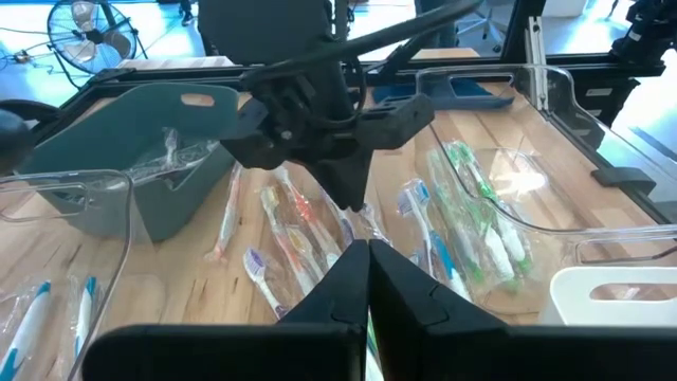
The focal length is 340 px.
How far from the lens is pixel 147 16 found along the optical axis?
360.0 cm

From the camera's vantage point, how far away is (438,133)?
0.475m

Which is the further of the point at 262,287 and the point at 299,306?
the point at 262,287

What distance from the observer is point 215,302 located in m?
0.281

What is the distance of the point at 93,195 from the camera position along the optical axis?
0.279 metres

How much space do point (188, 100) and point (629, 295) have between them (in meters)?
0.485

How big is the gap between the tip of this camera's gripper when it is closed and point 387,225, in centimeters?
23.8

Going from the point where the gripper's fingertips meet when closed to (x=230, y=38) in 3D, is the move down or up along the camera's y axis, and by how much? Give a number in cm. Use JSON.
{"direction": "up", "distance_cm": 9.6}

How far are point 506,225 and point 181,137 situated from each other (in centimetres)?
41.0

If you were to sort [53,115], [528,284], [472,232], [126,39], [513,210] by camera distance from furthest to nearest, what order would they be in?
[126,39], [53,115], [513,210], [472,232], [528,284]

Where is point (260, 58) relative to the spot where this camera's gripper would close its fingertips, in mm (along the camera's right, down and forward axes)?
(-51, -88, 66)

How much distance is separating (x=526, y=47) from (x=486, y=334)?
63.4cm

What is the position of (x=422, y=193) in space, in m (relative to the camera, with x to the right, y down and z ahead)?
(0.088, -0.001, 0.368)

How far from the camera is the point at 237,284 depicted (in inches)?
11.57

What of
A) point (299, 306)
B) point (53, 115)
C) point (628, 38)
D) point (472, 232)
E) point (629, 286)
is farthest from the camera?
point (628, 38)

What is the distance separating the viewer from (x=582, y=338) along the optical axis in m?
0.034

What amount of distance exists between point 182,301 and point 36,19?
476.3cm

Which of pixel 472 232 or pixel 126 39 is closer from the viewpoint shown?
pixel 472 232

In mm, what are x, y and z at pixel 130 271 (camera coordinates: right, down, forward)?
(-189, 70, 306)

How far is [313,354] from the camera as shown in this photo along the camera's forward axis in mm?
34

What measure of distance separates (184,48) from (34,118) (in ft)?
10.068

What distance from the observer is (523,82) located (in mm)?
555

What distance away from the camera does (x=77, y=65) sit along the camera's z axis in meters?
2.686

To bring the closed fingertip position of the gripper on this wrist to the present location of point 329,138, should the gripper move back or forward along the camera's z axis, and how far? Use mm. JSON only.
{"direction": "forward", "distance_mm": 116}

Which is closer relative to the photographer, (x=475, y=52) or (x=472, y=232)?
(x=472, y=232)

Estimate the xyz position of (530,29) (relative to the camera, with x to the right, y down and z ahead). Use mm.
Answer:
(300, -260, 536)

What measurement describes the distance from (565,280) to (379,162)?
25.8cm
